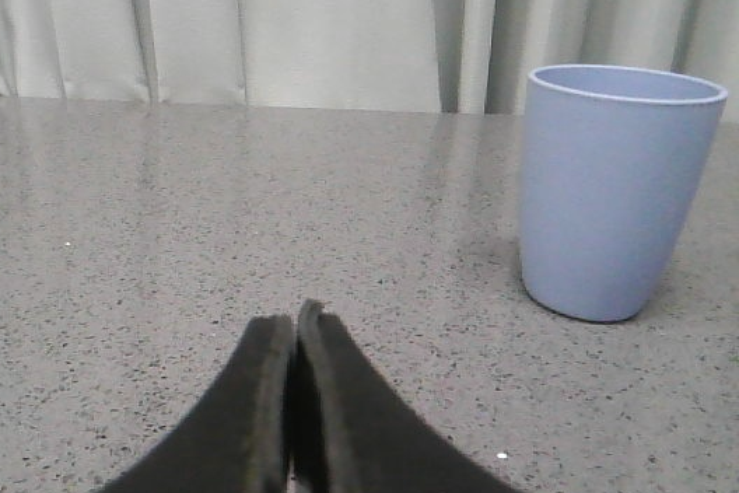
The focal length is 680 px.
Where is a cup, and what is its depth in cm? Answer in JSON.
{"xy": [616, 142], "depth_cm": 27.2}
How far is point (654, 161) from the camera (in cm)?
27.2
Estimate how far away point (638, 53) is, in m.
0.667
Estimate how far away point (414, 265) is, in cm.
36.4
